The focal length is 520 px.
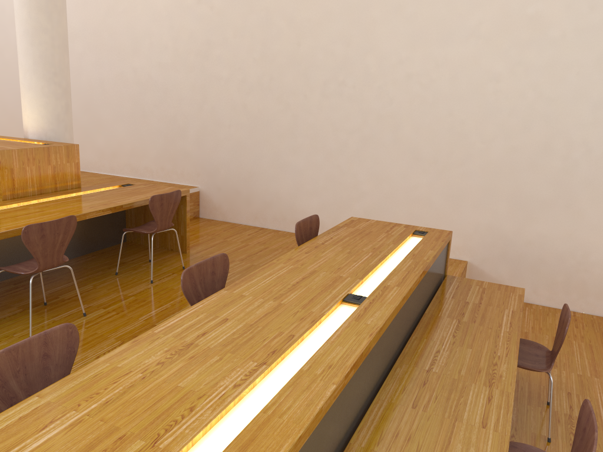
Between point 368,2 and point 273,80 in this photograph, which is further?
point 273,80

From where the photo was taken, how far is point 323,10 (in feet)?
17.1

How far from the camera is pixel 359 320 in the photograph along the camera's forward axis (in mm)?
2129

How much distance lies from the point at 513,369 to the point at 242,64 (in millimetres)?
4388

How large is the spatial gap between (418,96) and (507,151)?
3.20ft

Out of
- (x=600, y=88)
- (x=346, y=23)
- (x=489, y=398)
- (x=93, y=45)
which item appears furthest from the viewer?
(x=93, y=45)

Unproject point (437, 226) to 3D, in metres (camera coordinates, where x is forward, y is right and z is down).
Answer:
(5.17, 1.35, 0.00)

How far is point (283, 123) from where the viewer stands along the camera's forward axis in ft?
18.5

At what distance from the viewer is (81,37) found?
6544mm

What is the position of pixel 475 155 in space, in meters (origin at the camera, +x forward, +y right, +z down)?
(4.89, 1.63, -0.66)

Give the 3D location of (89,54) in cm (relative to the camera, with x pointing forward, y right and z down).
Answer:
(655, -266, -215)

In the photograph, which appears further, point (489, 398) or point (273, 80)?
point (273, 80)

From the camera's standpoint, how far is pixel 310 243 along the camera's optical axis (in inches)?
126

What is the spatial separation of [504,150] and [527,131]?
0.84 ft

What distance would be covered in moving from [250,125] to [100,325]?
10.2ft

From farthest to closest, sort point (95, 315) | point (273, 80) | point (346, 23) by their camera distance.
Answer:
point (273, 80)
point (346, 23)
point (95, 315)

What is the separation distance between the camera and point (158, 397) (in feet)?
5.00

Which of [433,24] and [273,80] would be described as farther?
[273,80]

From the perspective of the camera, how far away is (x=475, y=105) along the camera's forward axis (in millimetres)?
4808

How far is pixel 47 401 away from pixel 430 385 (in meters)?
1.51

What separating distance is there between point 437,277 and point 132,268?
8.29ft

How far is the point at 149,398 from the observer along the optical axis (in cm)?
152

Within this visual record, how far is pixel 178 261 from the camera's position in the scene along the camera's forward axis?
4.65 m
